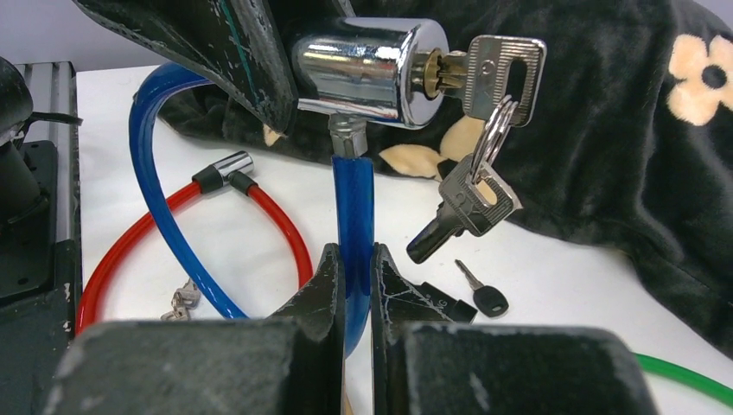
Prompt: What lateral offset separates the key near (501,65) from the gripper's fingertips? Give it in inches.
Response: 1.3 inches to the right

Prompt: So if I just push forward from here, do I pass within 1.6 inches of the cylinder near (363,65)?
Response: no

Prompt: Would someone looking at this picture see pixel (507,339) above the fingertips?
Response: no

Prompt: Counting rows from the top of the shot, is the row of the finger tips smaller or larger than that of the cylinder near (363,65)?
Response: larger

